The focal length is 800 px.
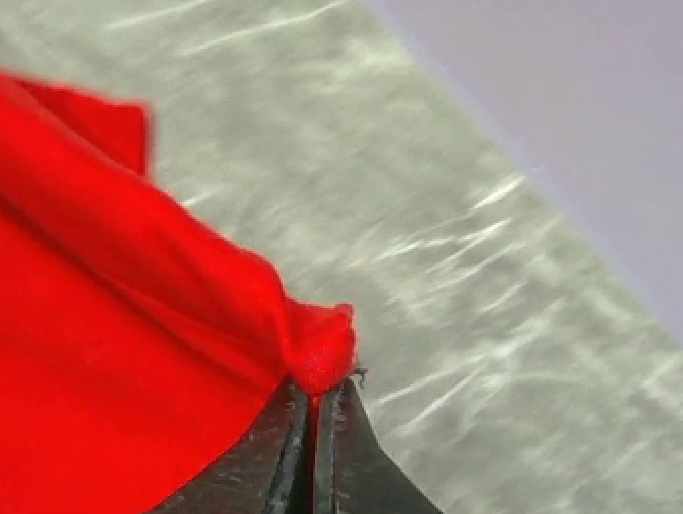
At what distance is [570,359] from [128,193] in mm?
187

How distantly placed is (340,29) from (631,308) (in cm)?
16.2

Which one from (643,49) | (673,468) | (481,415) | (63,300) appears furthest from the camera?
(673,468)

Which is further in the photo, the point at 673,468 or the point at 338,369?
the point at 673,468

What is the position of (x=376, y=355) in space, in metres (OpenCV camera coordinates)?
(0.013, 0.035, 0.280)

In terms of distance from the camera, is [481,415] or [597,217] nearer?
[481,415]

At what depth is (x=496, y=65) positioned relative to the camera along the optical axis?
0.997ft

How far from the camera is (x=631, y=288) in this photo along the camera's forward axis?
32.5cm

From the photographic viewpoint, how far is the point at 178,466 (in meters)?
0.210

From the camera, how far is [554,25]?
275 millimetres

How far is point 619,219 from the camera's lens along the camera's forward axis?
12.23 inches

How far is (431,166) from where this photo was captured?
311 millimetres

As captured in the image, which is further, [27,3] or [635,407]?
[635,407]

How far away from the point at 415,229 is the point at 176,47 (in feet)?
0.358

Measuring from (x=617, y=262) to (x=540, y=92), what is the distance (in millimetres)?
78

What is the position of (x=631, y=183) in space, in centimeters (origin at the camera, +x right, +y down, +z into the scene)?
(10.8, -2.7, 29.6)

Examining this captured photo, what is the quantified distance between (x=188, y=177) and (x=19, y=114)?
0.078 meters

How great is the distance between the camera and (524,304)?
0.307 metres

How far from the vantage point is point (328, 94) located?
0.999ft

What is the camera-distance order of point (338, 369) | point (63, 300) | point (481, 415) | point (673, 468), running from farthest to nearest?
point (673, 468)
point (481, 415)
point (63, 300)
point (338, 369)

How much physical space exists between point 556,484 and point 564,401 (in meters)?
0.032

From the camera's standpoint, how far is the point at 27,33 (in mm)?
272

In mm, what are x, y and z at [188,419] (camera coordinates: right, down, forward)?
(-41, 44, 212)
